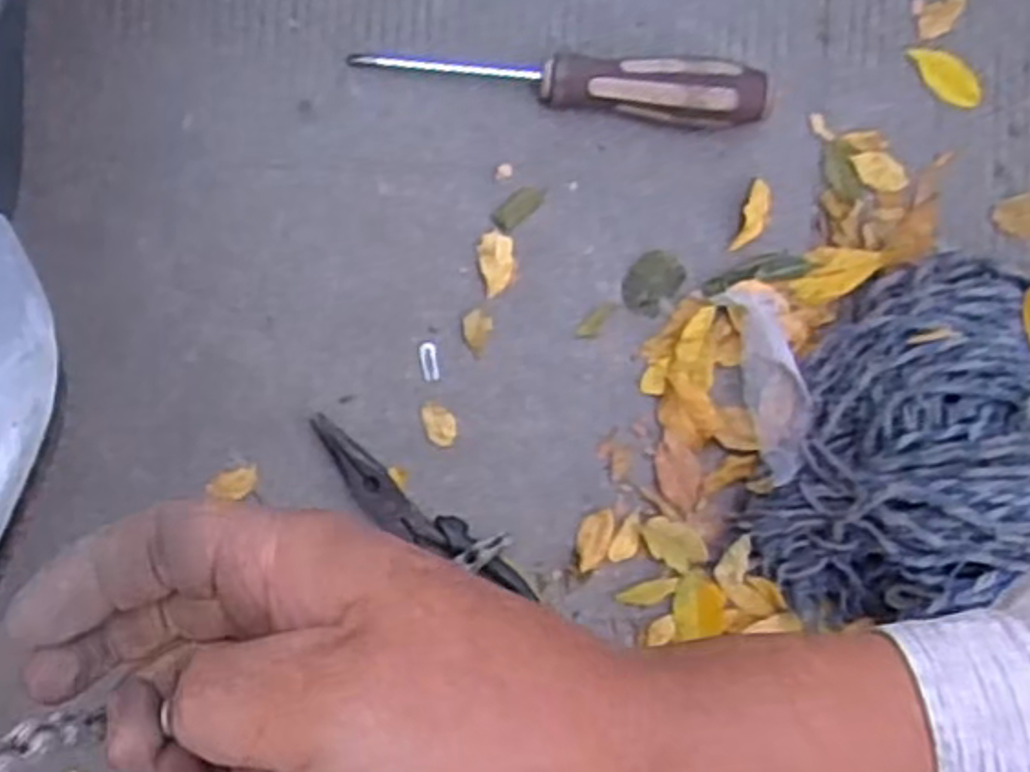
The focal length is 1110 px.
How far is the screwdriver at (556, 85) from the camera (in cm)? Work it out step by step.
Edges: (346, 64), (768, 80)
Actual span parallel to the image plane ≈ 21.0 cm
Span in pixels = √((768 - 346)² + (80 - 64)²) = 422 px
Depth = focal length × actual span / span in pixels = 1110 × 21.0 / 422 = 55.2 cm
